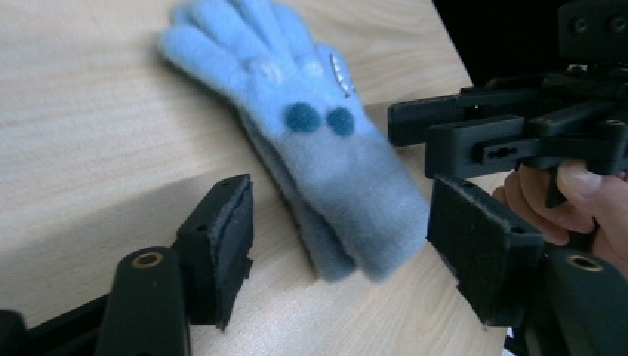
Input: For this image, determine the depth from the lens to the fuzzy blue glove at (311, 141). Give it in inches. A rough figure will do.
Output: ~4in
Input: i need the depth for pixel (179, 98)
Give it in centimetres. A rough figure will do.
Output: ~11cm
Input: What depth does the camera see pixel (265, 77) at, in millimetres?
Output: ~112mm
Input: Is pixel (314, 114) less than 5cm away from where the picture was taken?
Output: no
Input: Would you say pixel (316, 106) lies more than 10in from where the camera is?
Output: no
